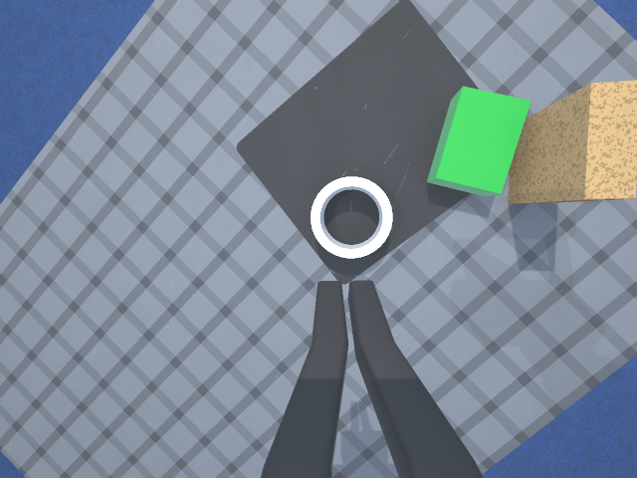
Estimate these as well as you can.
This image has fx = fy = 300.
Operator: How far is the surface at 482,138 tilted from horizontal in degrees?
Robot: 0
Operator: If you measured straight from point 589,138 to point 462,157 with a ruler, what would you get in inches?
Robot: 4.5
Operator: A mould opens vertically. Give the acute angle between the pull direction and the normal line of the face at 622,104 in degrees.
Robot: 0
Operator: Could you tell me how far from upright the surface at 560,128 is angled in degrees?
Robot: 0
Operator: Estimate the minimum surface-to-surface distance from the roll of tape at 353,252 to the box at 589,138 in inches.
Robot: 6.0
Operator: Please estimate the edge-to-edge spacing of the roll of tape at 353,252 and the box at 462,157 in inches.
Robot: 2.3
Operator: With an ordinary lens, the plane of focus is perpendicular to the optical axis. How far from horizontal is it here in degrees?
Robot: 8
